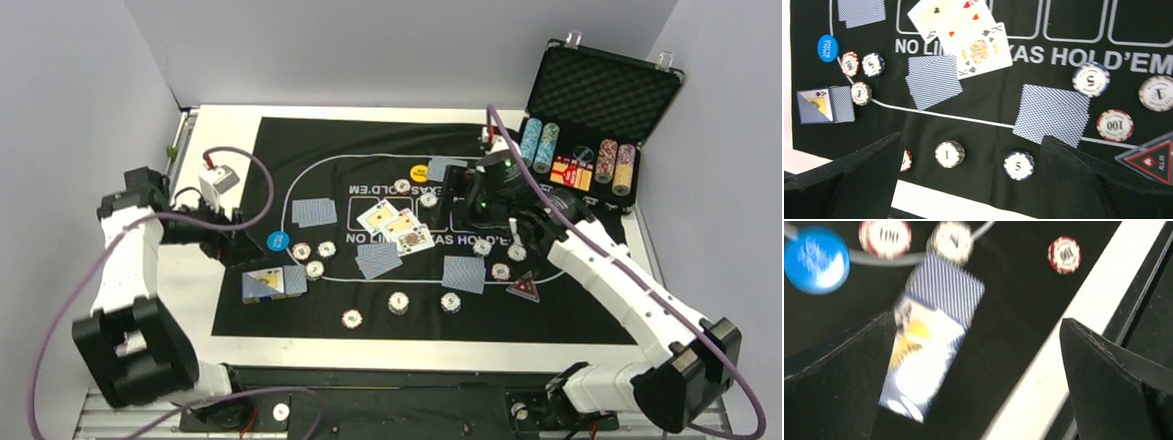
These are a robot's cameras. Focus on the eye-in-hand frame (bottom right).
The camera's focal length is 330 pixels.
Is the glossy blue disc at 816,258 right of the gripper or left of it?
left
Does the TCP fall short of the glossy blue disc at 816,258 after 25 cm along its heading? Yes or no?
No.
